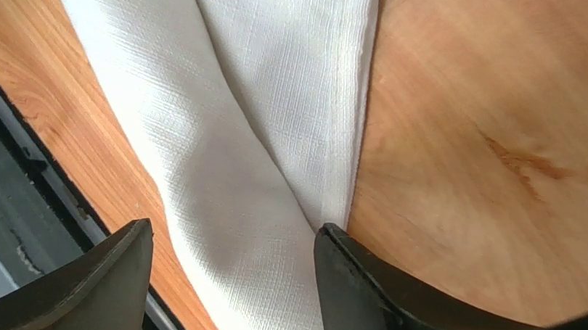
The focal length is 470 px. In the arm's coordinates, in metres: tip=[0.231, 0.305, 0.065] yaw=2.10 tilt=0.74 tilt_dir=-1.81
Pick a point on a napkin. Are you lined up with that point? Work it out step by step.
Napkin: pixel (243, 80)
Where the gripper would land if it went straight down: (280, 193)
Gap right in the picture ~ -0.026 m
Gap up in the picture ~ 0.037 m
Picture right, in the arm's axes = (cos(yaw), sin(yaw)) = (cos(2.10), sin(2.10)) = (-0.505, 0.863)
Picture up, in the arm's axes = (-sin(yaw), cos(yaw)) = (-0.863, -0.505)
Move = gap right * picture right + gap up * picture up = -0.026 * (-0.505, 0.863) + 0.037 * (-0.863, -0.505) = (-0.019, -0.041) m
Goal = tip + move = (0.231, 0.305) + (-0.019, -0.041) = (0.212, 0.264) m
Distance to move = sqrt((-0.019)**2 + (-0.041)**2) = 0.045 m
Lined up (within 0.02 m)? 0.045 >= 0.02, so no
